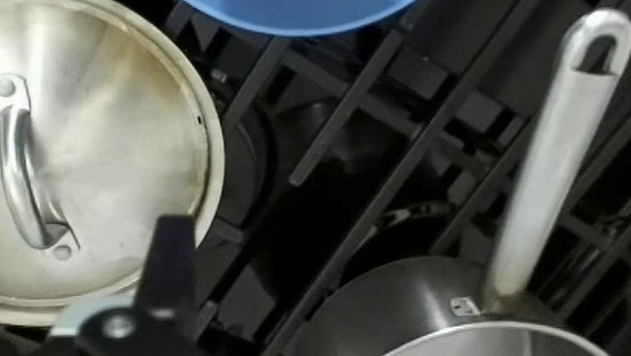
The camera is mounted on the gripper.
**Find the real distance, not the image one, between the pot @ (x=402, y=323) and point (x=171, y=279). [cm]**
30.9 centimeters.

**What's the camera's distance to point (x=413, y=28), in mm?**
434 millimeters.

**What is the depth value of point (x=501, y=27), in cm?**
44.1 centimeters.

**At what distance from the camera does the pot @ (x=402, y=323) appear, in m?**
0.426 meters.

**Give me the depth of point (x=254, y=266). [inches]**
19.2 inches.

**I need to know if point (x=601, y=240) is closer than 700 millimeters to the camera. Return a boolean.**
True

